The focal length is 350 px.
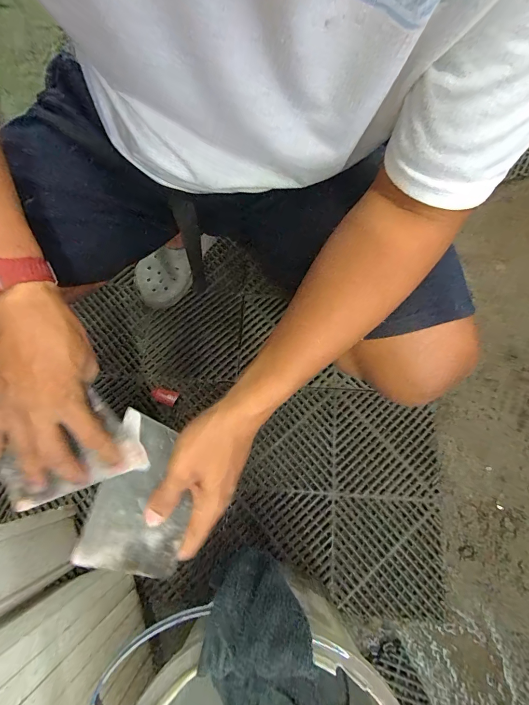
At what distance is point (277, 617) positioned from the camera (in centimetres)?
34.2

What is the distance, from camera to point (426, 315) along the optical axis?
335 mm

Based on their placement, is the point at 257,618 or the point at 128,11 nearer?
the point at 128,11

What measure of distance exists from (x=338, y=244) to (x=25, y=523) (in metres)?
0.541

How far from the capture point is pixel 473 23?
18.5 centimetres

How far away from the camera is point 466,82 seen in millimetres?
205

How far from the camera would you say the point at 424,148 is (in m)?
0.238

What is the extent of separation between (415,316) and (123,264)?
0.397 meters

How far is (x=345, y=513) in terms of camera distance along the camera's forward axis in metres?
0.650

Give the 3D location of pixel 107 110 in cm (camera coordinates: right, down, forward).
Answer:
(-15.8, -24.5, 35.3)

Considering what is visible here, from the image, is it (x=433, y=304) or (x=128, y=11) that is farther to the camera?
(x=433, y=304)

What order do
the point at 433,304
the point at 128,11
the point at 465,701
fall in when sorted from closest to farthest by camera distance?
the point at 128,11 < the point at 433,304 < the point at 465,701

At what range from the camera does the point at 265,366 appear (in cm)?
31.6

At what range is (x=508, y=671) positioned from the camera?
58.5 centimetres

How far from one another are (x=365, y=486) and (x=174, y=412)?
1.304 ft

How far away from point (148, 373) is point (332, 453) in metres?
0.407

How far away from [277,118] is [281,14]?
7.4 cm

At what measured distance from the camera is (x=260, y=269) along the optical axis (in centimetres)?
77.2

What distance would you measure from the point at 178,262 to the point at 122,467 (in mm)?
455

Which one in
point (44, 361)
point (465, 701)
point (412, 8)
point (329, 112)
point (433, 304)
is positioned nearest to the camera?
point (412, 8)

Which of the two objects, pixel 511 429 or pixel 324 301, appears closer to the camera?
pixel 324 301

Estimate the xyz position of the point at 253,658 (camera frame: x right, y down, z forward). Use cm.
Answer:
(-1.0, 27.8, 31.6)

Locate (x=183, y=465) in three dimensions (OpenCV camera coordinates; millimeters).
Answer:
(-70, 97, 299)
